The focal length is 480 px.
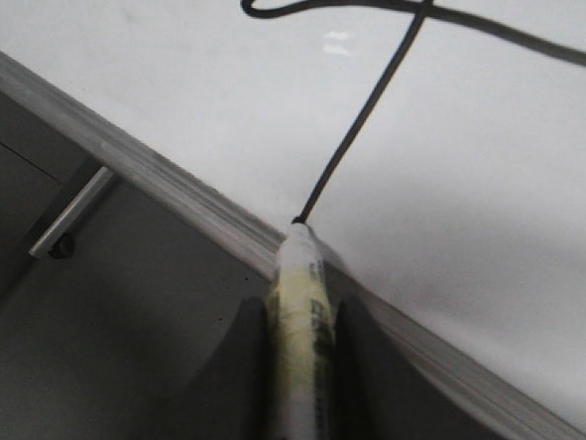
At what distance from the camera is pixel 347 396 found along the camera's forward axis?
0.295 ft

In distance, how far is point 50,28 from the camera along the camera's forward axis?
0.225 meters

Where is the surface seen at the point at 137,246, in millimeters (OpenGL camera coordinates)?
(-391, -67, -1236)

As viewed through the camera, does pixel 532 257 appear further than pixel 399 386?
Yes

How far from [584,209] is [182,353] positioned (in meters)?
1.080

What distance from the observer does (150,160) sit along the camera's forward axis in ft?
0.691

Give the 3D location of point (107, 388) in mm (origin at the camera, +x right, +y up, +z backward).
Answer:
(-415, -377, -1120)

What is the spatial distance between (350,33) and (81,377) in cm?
119.4

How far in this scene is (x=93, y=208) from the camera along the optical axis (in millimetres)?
1303

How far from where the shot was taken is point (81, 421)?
110.6cm

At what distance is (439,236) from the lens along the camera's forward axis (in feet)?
0.478

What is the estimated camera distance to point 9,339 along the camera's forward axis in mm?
1224

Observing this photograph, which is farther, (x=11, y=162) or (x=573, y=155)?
(x=11, y=162)

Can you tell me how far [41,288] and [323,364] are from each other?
133.3cm

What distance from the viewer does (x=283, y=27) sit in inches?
6.13

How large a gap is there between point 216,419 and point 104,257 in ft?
4.175

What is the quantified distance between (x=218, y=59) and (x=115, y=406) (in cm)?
109.9

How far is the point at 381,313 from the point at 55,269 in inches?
50.53

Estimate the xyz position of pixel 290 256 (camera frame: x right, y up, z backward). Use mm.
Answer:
(-1, -11, -142)

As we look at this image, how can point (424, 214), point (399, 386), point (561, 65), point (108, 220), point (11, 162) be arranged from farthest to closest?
1. point (108, 220)
2. point (11, 162)
3. point (424, 214)
4. point (561, 65)
5. point (399, 386)

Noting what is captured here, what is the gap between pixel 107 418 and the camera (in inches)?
43.13

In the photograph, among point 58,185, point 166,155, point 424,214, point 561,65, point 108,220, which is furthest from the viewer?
point 108,220

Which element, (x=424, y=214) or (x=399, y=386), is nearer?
(x=399, y=386)
